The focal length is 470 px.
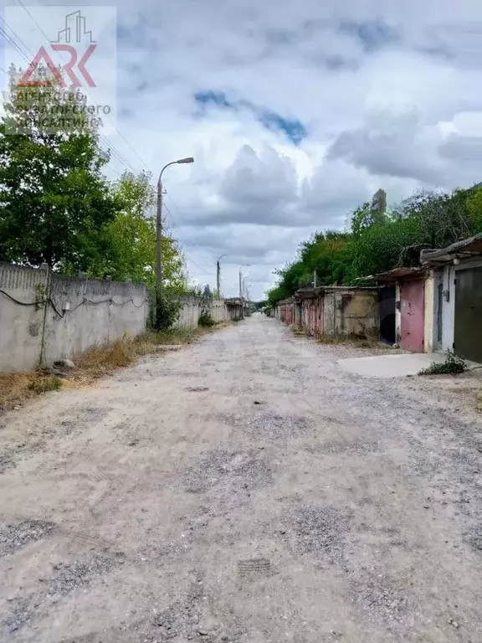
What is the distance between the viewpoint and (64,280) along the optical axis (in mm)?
10922

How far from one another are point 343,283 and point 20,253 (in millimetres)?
18644

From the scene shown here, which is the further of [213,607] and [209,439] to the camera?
[209,439]

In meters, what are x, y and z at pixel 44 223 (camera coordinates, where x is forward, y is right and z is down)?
(18.39, -7.67, -3.84)

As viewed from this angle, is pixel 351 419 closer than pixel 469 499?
No

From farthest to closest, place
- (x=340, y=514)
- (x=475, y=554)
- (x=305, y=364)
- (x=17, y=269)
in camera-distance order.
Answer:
(x=305, y=364) → (x=17, y=269) → (x=340, y=514) → (x=475, y=554)

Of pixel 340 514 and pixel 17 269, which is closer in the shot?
pixel 340 514

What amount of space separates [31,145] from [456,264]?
15.8 meters

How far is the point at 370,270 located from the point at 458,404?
55.2 ft

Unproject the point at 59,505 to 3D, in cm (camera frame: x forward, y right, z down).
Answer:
(369, -142, 144)

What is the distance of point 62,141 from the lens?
62.8ft

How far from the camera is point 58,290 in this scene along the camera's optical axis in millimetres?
10586

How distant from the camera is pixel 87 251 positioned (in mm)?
19859

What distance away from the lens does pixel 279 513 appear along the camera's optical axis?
3529 mm

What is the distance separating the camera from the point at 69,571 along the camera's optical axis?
2.78 m

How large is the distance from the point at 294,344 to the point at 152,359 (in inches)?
300

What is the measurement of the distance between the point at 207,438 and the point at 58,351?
6355 millimetres

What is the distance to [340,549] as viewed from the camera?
9.84ft

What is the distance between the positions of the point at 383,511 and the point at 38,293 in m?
8.17

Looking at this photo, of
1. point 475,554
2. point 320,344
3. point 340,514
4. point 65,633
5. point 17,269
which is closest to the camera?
point 65,633

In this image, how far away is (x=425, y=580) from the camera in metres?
2.65

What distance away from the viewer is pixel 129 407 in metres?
7.22

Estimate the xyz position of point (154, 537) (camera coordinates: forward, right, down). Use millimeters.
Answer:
(3186, -586, 1459)
